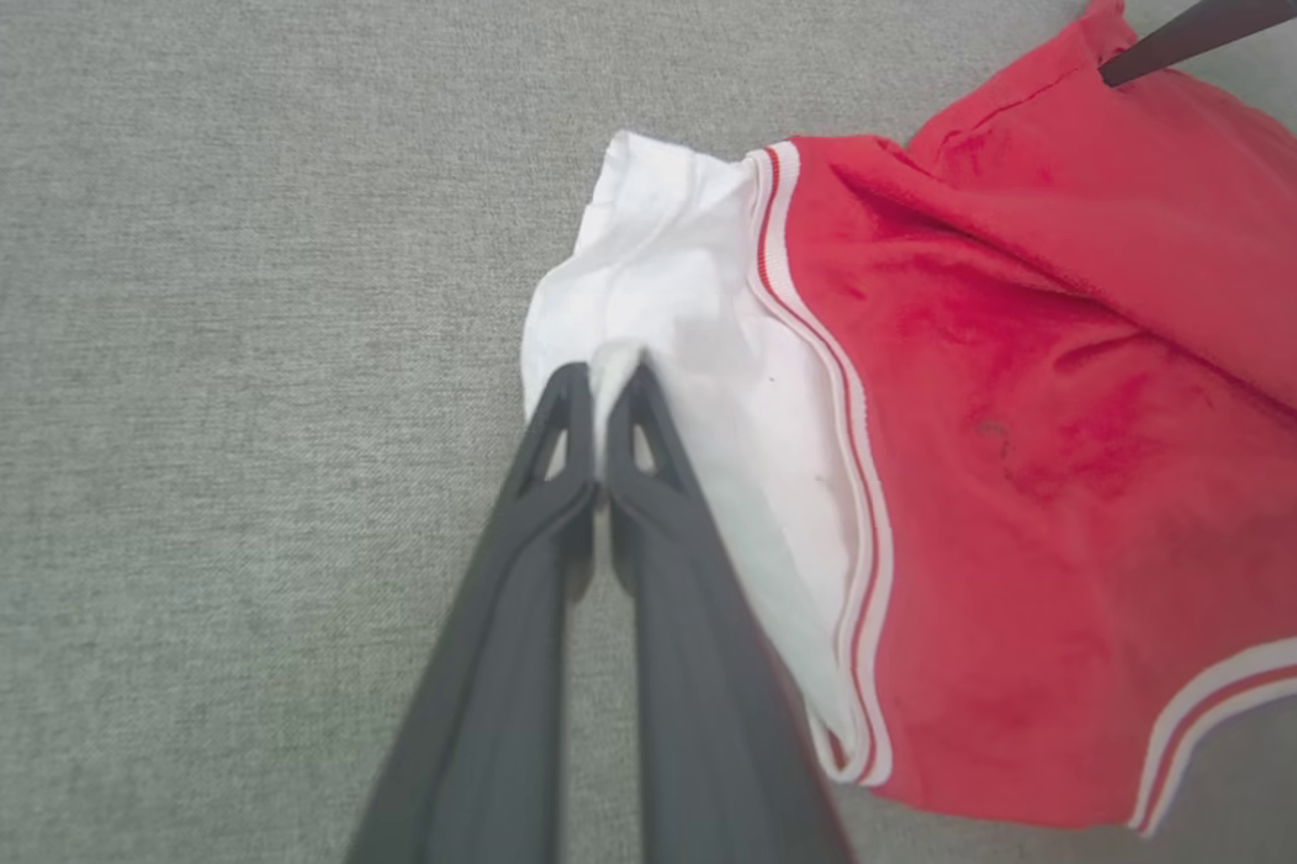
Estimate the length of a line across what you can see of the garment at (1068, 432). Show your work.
Real span ≈ 22.7 cm
Edges: (966, 99), (1177, 789)
Span in pixels = √((1177 − 966)² + (789 − 99)²) = 722 px
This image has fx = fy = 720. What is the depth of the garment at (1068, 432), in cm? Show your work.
Distance = focal length × real span ÷ span in pixels = 720 × 22.7 ÷ 722 = 22.6 cm
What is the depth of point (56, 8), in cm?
21.0
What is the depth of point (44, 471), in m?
0.152
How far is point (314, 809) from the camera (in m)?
0.140
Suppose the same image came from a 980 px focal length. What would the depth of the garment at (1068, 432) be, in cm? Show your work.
Distance = focal length × real span ÷ span in pixels = 980 × 22.7 ÷ 722 = 30.8 cm
